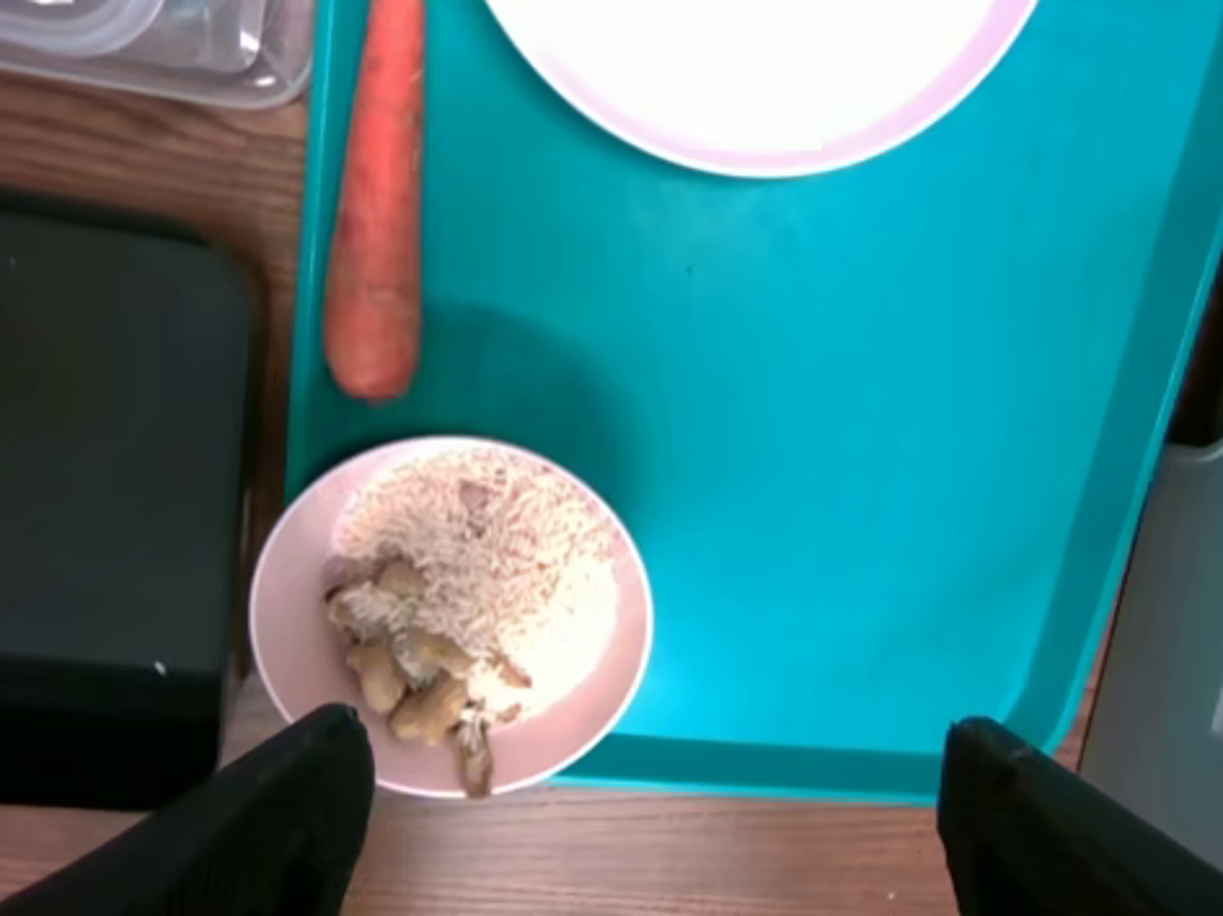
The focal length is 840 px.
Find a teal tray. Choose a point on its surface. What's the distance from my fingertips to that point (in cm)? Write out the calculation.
Where the fingertips would meet: pixel (650, 751), depth ≈ 9.5 cm
Teal tray: pixel (844, 363), depth ≈ 29.7 cm
Forward = object depth - fingertip depth = 29.7 - 9.5 = 20.2 cm
Right of the fingertips ≈ 6.6 cm
Down from the fingertips ≈ -6.5 cm
Distance = √(forward² + right² + down²) = √(20.2² + 6.6² + (-6.5)²) = 22.2 cm
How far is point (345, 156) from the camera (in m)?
0.247
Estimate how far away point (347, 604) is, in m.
0.278
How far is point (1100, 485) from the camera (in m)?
0.319
